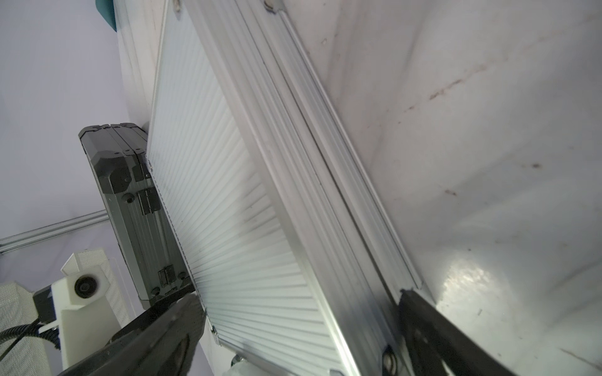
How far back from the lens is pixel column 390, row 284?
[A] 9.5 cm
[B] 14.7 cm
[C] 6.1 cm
A
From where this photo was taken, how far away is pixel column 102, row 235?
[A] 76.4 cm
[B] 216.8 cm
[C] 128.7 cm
A
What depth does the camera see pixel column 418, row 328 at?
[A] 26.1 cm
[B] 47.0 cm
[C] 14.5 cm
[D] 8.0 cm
D
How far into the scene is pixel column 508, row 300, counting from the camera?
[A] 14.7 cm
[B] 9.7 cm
B
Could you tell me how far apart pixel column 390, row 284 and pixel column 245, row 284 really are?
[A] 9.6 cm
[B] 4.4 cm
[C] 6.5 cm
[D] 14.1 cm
A
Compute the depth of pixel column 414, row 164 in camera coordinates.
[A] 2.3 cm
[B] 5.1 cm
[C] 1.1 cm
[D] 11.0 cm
D
